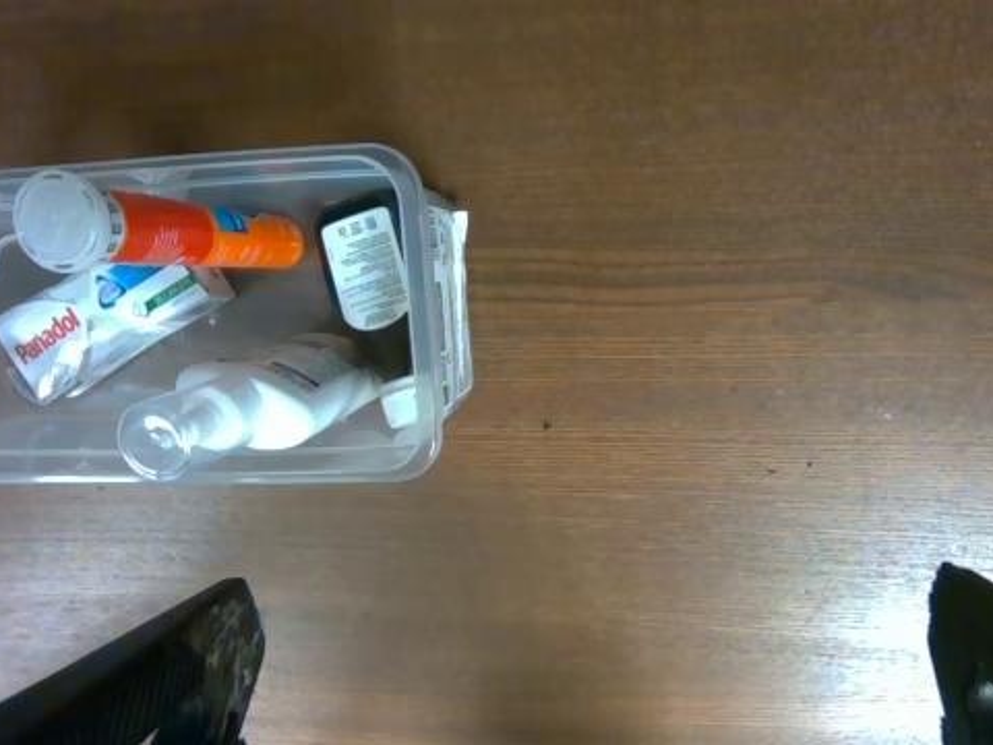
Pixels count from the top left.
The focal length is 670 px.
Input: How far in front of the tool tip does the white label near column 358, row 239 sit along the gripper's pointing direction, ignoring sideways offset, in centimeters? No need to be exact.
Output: 24 centimeters
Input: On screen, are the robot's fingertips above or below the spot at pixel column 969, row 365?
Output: below
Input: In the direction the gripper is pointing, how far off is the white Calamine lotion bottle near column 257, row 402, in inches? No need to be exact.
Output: 7 inches
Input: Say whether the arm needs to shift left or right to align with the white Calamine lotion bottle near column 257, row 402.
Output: left
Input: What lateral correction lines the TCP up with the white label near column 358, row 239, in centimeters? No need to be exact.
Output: left 10 centimeters
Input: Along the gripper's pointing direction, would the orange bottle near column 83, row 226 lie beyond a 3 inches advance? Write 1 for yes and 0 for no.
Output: 1
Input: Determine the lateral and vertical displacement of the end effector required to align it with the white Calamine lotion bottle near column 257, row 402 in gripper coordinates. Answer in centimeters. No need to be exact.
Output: left 13 centimeters / down 5 centimeters
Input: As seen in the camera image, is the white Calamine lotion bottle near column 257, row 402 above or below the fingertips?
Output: above
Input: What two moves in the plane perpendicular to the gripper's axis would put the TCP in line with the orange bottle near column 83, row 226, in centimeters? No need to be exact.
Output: left 17 centimeters / up 2 centimeters
